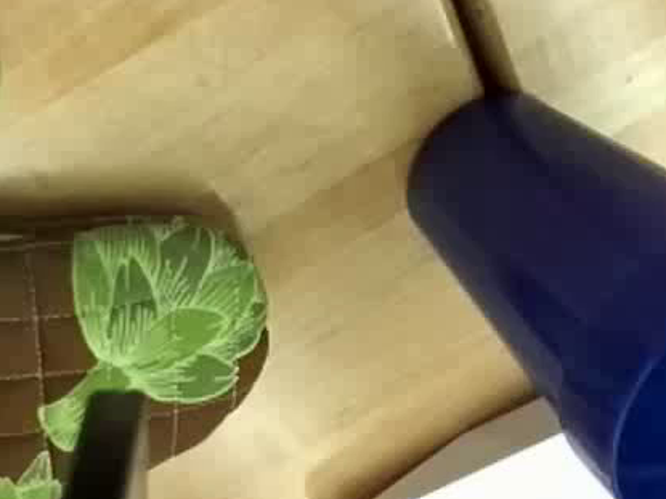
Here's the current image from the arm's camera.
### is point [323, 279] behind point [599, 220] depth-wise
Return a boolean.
true

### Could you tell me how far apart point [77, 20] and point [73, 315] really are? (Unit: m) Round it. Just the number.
0.09

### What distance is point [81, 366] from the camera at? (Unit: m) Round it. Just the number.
0.37

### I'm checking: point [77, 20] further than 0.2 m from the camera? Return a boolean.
true

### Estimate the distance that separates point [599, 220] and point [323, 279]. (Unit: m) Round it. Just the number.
0.12

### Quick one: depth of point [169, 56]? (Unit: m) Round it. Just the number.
0.37

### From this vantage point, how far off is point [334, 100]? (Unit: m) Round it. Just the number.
0.40

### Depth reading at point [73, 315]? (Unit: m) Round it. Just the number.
0.36

